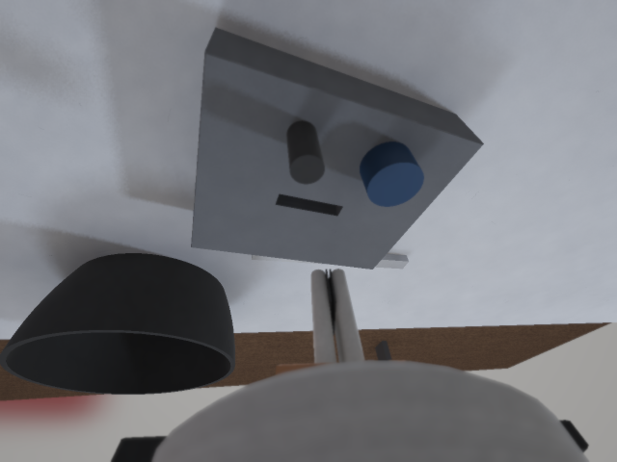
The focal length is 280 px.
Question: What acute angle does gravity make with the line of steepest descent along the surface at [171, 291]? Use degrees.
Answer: About 12°

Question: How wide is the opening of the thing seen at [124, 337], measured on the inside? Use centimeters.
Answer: About 15 centimetres

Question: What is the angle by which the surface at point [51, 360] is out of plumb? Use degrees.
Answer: About 7°

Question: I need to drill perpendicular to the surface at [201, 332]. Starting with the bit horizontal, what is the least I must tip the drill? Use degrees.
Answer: About 3°

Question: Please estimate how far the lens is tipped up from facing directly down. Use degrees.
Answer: About 49°

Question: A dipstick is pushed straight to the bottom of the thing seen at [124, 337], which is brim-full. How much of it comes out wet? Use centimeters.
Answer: About 6 centimetres

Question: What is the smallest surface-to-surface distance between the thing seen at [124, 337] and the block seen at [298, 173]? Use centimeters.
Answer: About 5 centimetres

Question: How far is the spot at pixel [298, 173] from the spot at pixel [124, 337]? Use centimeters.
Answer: About 29 centimetres

